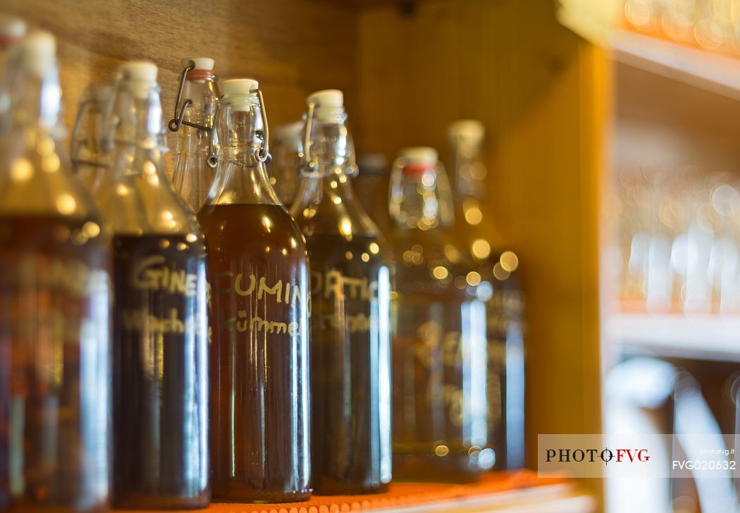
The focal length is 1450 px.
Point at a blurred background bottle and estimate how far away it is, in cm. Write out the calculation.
Position in the image: (156, 313)
Opposite edges: (137, 61), (167, 506)
Span in the image = sqrt((167 - 137)^2 + (506 - 61)^2) = 446 px
Physical span: about 30.4 cm
Depth = focal length * physical span / span in the image = 1450 * 30.4 / 446 = 98.8 cm
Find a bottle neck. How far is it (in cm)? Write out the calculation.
Position in the image: (240, 157)
Opposite edges: (238, 99), (242, 204)
Span in the image = sqrt((242 - 238)^2 + (204 - 99)^2) = 105 px
Physical span: about 8.0 cm
Depth = focal length * physical span / span in the image = 1450 * 8.0 / 105 = 110.5 cm
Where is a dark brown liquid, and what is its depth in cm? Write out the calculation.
Position in the image: (258, 354)
Opposite edges: (254, 205), (263, 500)
Span in the image = sqrt((263 - 254)^2 + (500 - 205)^2) = 295 px
Physical span: about 21.8 cm
Depth = focal length * physical span / span in the image = 1450 * 21.8 / 295 = 107.2 cm
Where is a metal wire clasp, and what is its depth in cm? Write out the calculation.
Position in the image: (258, 151)
Opposite edges: (206, 161), (266, 119)
Span in the image = sqrt((266 - 206)^2 + (161 - 119)^2) = 73 px
Physical span: about 5.6 cm
Depth = focal length * physical span / span in the image = 1450 * 5.6 / 73 = 111.2 cm
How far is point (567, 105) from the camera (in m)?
1.425
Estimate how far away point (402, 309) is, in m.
1.361
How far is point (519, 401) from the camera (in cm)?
141.9
